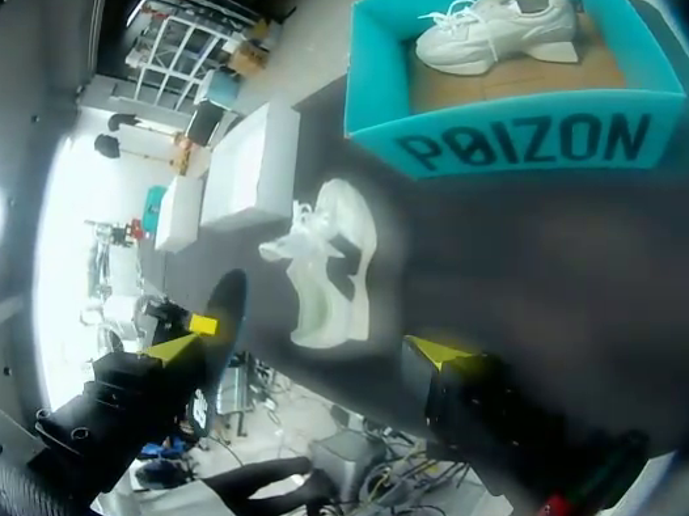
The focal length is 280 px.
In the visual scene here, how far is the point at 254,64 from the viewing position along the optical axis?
248.5 cm

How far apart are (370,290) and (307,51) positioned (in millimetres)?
2503

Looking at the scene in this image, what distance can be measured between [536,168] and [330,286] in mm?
334

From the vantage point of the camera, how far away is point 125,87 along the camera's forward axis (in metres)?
2.97

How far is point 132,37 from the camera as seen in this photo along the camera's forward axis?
94.53 inches

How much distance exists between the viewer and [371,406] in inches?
16.80

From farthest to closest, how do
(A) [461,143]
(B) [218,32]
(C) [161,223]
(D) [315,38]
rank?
1. (B) [218,32]
2. (D) [315,38]
3. (C) [161,223]
4. (A) [461,143]

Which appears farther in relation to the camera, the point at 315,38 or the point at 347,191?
the point at 315,38

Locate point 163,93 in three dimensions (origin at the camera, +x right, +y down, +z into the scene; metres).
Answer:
(-3.150, -2.925, 3.486)

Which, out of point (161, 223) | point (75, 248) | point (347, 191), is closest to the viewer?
point (347, 191)

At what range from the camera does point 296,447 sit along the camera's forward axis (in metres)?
1.62

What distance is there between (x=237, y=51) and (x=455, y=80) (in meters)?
3.15

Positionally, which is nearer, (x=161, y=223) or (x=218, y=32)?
(x=161, y=223)

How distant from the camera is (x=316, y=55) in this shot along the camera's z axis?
6.254 ft

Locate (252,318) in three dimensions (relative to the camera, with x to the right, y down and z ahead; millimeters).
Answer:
(-247, 169, 711)

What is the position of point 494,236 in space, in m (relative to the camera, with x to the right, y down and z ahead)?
(0.200, -0.025, 0.328)

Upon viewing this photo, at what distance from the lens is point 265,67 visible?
257.3 centimetres

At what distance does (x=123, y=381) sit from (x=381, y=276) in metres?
0.41

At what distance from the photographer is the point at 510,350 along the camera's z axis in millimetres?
295

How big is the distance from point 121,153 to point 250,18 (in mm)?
2939

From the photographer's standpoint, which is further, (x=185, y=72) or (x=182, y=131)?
(x=182, y=131)

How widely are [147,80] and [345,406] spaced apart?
5360 mm

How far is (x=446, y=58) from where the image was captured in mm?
322
